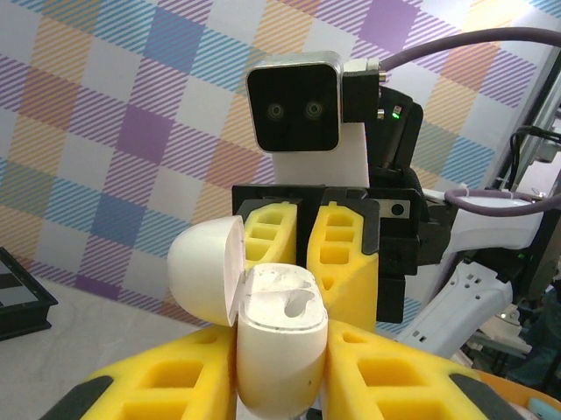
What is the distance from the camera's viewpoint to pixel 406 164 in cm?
26.8

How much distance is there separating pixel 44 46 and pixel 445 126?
2.498 feet

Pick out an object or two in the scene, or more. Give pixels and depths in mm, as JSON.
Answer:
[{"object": "case", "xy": [280, 350], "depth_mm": 70}]

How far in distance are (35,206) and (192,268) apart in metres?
0.727

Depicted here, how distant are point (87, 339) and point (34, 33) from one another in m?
0.525

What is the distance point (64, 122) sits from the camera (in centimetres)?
62.5

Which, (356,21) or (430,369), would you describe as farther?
(356,21)

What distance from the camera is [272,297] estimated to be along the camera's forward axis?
0.080m

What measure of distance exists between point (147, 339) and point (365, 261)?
0.531 m

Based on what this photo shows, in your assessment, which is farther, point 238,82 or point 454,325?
point 238,82

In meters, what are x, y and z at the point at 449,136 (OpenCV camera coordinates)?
(0.351, -0.150, 0.691)

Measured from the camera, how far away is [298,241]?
0.542ft

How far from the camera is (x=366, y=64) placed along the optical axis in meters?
0.165

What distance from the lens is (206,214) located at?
68.0 centimetres

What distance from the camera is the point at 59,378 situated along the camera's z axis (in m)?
0.421

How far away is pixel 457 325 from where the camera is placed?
40.3 cm

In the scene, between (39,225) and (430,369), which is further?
(39,225)

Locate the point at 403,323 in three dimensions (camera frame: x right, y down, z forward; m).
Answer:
(0.282, 0.247, 0.754)
